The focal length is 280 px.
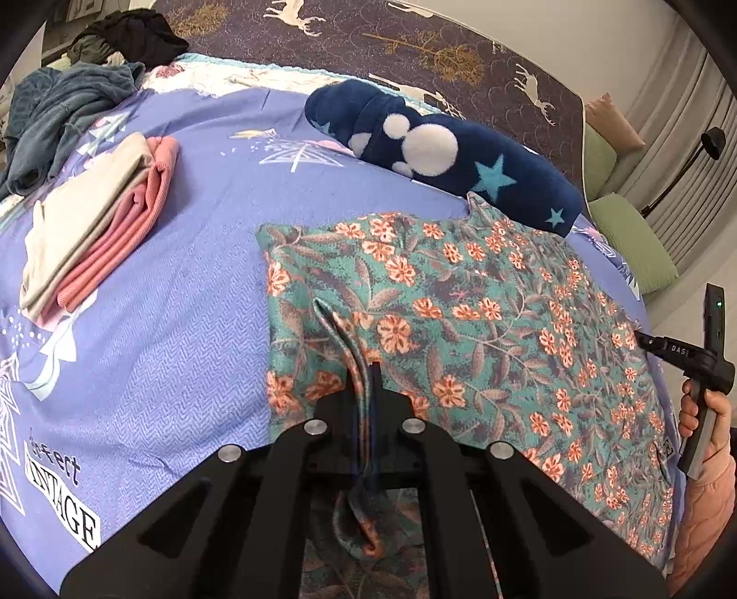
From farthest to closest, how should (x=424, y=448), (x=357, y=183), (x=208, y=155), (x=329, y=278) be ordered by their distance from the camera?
1. (x=208, y=155)
2. (x=357, y=183)
3. (x=329, y=278)
4. (x=424, y=448)

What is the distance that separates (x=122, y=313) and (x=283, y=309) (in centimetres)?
13.1

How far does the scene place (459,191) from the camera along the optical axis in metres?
0.301

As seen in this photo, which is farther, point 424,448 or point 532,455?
point 532,455

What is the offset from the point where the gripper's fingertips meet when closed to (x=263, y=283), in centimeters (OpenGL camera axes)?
(-5.6, 4.4, -2.1)

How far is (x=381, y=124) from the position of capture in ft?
0.893

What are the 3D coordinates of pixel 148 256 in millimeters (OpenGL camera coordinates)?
(-181, 36, -184)

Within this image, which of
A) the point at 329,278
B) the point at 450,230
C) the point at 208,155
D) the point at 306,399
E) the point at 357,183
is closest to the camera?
the point at 306,399

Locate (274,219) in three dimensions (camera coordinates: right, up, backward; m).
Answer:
(-0.065, 0.058, -0.190)

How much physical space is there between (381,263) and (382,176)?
145 millimetres

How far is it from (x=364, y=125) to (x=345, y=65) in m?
0.623

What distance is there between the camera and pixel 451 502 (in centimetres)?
4.9

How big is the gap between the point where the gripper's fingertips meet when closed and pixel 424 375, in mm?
29

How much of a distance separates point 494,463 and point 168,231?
271 millimetres

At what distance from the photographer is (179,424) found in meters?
0.098

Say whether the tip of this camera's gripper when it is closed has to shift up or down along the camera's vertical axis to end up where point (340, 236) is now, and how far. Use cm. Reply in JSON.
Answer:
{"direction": "up", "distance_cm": 7.3}

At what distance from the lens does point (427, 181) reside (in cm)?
30.7

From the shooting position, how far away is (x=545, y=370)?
6.44 inches

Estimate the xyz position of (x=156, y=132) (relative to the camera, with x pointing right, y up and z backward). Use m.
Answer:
(-0.383, 0.306, -0.345)

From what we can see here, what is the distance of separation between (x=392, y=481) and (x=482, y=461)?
27 mm

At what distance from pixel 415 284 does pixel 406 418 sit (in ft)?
0.313

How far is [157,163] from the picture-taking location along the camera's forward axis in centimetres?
17.7

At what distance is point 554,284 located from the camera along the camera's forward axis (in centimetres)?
23.6

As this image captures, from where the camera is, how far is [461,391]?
0.135 metres

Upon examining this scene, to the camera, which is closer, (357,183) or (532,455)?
(532,455)

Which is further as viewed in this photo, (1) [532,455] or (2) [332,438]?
(1) [532,455]

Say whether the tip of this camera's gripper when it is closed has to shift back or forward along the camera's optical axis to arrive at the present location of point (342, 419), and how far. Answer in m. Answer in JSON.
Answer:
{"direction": "back", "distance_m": 0.044}
